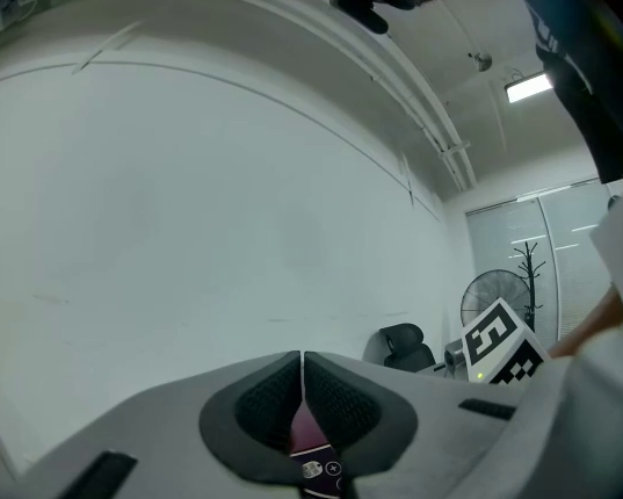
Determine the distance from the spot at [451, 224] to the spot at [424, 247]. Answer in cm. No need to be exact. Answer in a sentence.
That's roughly 131 cm.
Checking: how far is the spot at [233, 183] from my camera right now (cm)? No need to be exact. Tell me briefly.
Roughly 60 cm.
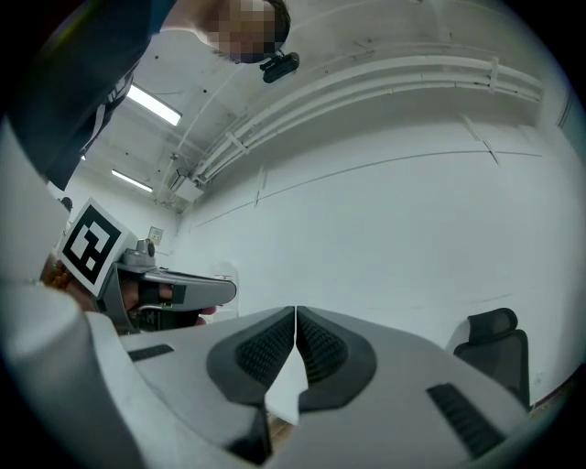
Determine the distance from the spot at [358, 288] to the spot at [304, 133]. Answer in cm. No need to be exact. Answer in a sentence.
That's roughly 209 cm.
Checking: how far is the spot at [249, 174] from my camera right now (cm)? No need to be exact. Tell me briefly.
Roughly 216 cm.
